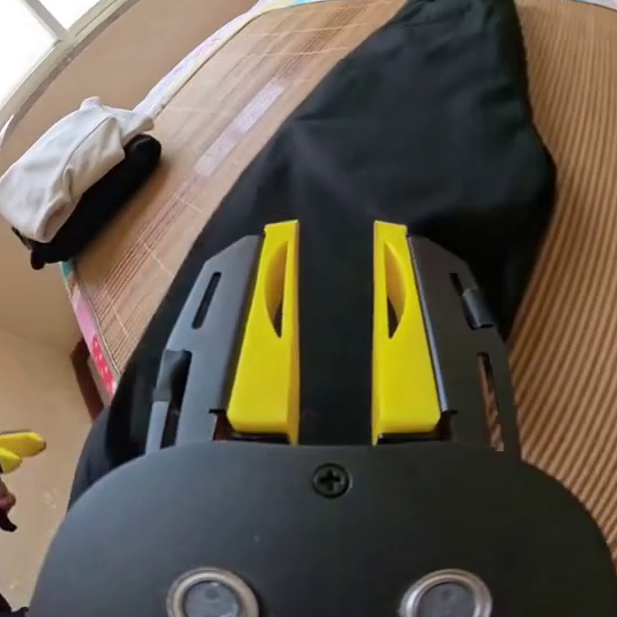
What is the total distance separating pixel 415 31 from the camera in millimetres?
279

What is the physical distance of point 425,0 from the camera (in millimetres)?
286

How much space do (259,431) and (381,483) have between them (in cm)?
2.8

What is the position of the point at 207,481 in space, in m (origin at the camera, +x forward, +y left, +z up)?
(0.052, 0.018, -0.031)

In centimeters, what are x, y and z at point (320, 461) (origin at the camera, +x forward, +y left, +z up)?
(5.4, -0.2, -2.7)

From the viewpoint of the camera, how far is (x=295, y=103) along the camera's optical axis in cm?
37.8

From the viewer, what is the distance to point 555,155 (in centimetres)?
19.4

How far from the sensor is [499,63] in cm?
20.8

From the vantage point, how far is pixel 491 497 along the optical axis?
0.047m

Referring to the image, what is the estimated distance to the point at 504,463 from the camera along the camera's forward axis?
0.050m

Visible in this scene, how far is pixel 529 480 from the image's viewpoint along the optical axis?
0.047 m

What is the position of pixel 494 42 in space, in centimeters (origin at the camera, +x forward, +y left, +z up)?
(21.2, -19.0, 26.0)

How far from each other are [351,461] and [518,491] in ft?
0.102

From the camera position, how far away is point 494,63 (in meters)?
0.211
